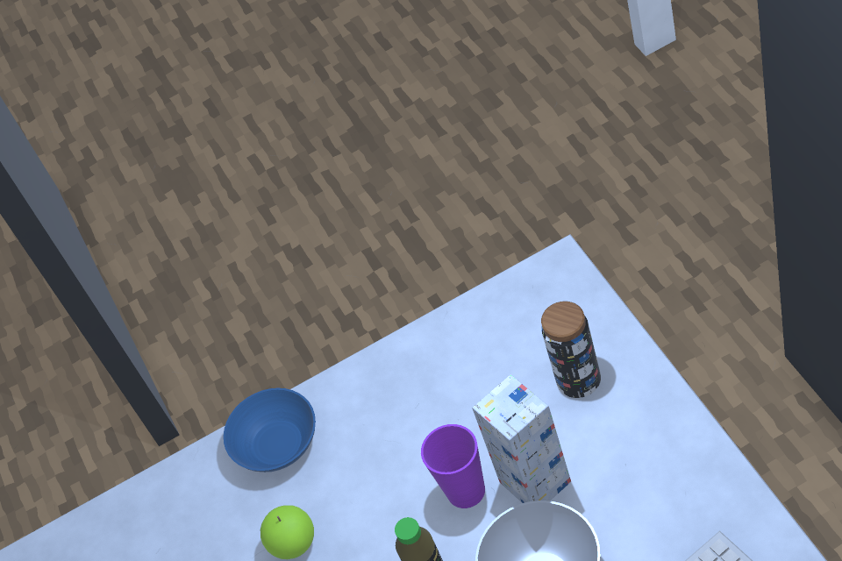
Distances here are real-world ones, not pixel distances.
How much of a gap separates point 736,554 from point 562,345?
334mm

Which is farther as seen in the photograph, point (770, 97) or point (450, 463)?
point (770, 97)

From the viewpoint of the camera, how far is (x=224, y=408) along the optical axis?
3065 millimetres

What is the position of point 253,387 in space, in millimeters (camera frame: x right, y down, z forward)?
(-320, 203, 3079)

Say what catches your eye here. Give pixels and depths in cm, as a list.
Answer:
- box (522, 442): 194.0 cm
- jar (570, 349): 205.5 cm

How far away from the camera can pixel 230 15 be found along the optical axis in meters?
3.723

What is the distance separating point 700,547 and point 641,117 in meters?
1.453

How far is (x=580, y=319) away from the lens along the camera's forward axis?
204.4cm

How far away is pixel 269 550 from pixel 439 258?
3.876 feet

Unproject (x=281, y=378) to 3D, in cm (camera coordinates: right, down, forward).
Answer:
(-26.4, 18.6, 307.6)

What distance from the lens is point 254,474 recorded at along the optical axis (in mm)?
2194

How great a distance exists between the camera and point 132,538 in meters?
2.176

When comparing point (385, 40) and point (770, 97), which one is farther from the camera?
point (385, 40)

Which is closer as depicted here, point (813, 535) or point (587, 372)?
point (587, 372)

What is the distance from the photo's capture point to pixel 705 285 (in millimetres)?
2988

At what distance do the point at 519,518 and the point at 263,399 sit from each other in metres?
0.419

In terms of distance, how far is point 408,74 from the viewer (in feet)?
11.429

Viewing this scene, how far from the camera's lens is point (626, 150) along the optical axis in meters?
3.222
